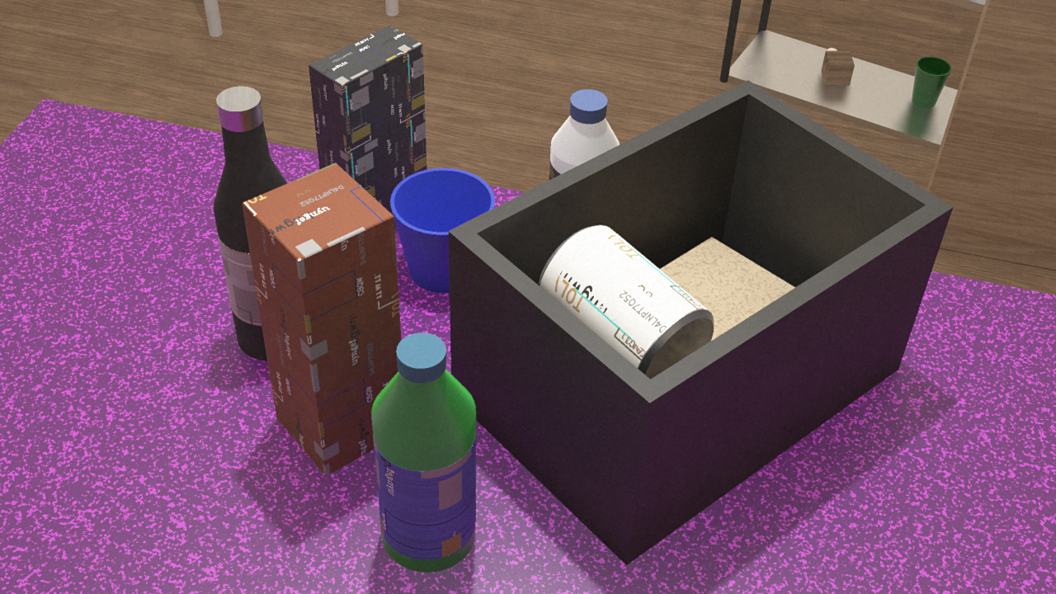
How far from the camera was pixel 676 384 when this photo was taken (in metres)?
0.783

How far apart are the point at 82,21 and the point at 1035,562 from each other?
2.388 meters

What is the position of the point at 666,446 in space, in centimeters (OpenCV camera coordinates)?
(8.9, 9.6, 82.2)

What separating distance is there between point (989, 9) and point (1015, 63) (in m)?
0.107

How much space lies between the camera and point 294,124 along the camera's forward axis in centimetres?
249.5

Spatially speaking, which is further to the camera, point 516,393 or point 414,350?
point 516,393

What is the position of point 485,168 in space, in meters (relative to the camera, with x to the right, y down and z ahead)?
(-0.080, -0.242, 2.414)

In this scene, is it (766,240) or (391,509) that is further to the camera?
(766,240)

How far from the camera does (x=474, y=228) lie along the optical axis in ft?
2.896

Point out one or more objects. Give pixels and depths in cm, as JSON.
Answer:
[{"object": "box", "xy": [372, 110], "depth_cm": 103.5}]

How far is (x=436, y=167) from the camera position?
95.01 inches

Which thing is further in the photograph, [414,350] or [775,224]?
[775,224]

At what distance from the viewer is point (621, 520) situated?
2.838 ft

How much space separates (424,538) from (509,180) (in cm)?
158.5

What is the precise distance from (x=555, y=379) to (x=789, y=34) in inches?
82.92

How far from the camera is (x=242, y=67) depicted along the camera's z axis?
2.633 meters

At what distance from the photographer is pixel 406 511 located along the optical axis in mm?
835

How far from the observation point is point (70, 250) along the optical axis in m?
1.105
